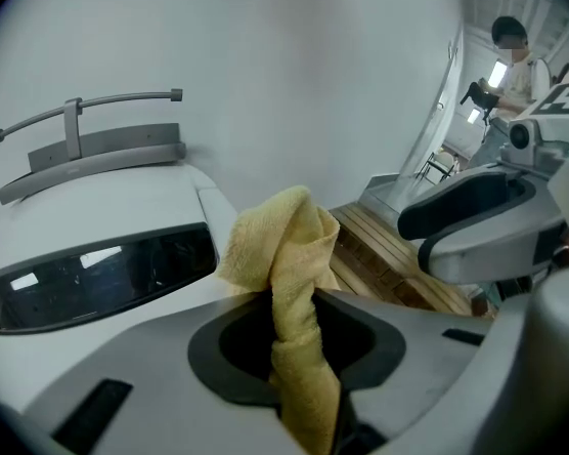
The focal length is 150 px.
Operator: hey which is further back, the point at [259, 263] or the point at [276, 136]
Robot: point at [276, 136]
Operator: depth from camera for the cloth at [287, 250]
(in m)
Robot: 0.088
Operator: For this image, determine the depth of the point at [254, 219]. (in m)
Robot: 0.070
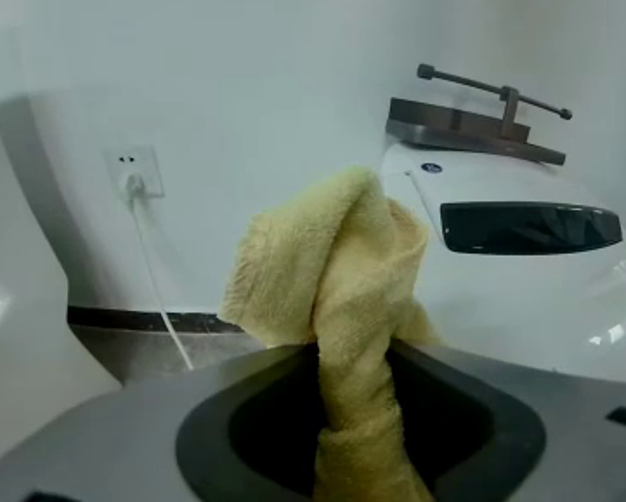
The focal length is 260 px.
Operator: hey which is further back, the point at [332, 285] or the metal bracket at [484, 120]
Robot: metal bracket at [484, 120]
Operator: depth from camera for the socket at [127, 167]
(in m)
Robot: 0.369
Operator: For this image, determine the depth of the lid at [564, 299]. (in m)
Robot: 0.161
